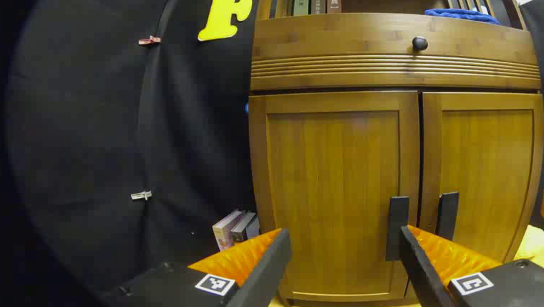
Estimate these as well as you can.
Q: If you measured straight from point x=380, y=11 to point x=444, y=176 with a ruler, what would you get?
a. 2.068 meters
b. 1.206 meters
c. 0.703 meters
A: c
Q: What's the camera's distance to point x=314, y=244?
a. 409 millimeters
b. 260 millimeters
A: a
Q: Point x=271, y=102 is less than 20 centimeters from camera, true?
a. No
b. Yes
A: a
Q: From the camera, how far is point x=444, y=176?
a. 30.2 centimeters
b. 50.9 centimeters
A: a
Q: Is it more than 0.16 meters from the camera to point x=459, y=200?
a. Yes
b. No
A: a
